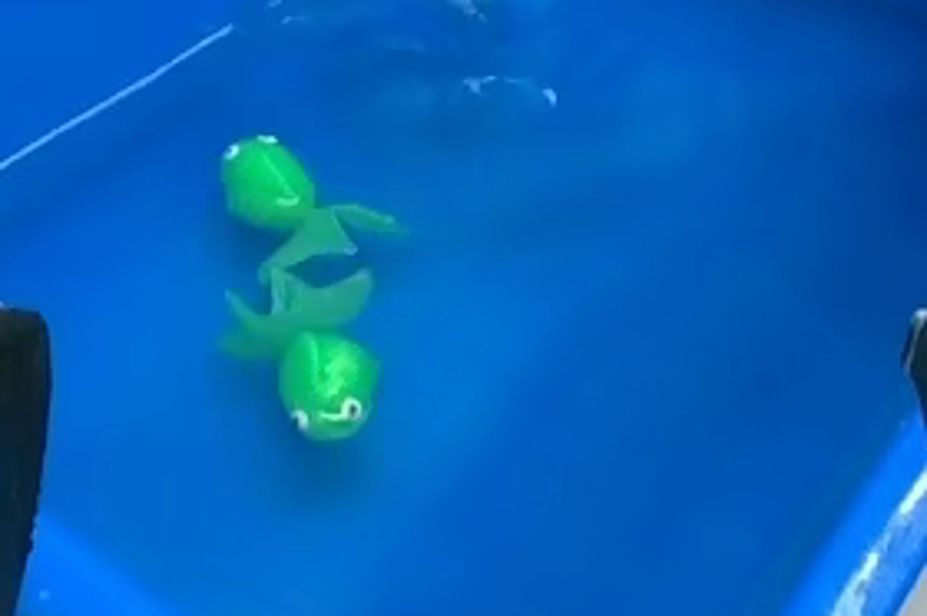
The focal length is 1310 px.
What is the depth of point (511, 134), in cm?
28.6
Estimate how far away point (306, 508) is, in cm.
22.3
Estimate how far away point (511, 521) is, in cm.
22.6
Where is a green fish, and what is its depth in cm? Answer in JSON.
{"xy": [266, 180], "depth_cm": 25.4}
